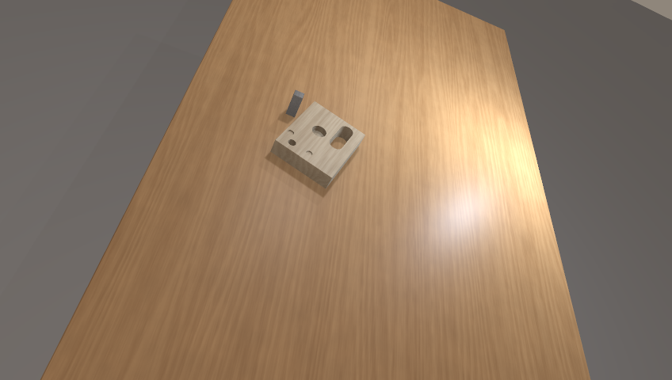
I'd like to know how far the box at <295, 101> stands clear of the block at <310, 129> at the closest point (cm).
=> 1.7 cm
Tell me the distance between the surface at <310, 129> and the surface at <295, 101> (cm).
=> 8.2 cm
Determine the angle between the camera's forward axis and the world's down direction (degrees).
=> 44°
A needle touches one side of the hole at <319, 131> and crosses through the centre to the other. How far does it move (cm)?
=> 3.5 cm
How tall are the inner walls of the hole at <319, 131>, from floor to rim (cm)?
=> 1.6 cm
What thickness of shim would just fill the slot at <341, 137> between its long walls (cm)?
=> 3.3 cm
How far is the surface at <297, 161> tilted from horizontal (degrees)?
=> 89°
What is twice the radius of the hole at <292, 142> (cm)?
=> 1.8 cm
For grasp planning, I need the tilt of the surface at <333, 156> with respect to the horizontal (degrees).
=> 0°
